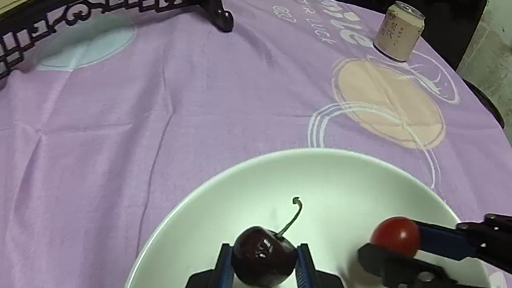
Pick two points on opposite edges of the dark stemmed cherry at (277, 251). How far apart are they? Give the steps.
True span ≈ 2.5 cm
Opposite edges: (261, 226), (291, 273)
Span in pixels = √((291 − 261)² + (273 − 226)²) = 56 px
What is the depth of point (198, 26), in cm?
32.8
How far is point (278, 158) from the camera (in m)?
0.175
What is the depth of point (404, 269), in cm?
12.1
